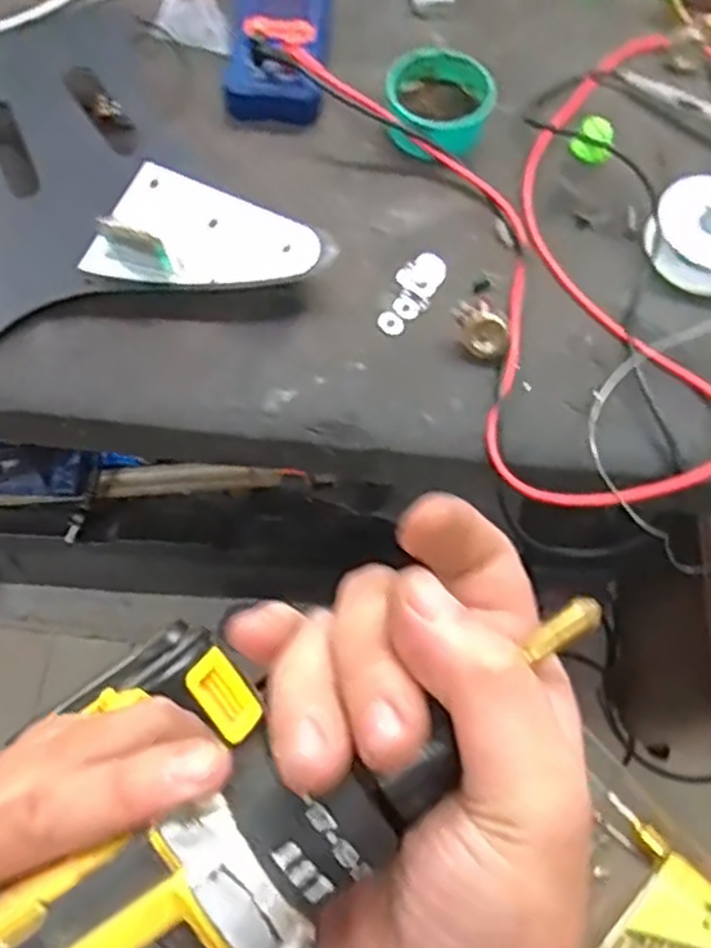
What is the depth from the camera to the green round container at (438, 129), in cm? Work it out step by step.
Opposite edges: (427, 46), (427, 161)
Physical size parallel to the image plane ≈ 6.7 cm
Apparent size = 161 − 46 = 115 px
Focal length ≈ 800 px
Distance from the camera = focal length × physical size / apparent size = 800 × 6.7 / 115 = 46.6 cm
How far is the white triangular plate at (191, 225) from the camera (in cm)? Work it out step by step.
Opposite edges: (127, 186), (322, 267)
Physical size parallel to the image plane ≈ 11.2 cm
Apparent size = √((322 − 127)² + (267 − 186)²) = 211 px
Distance from the camera = focal length × physical size / apparent size = 800 × 11.2 / 211 = 42.5 cm
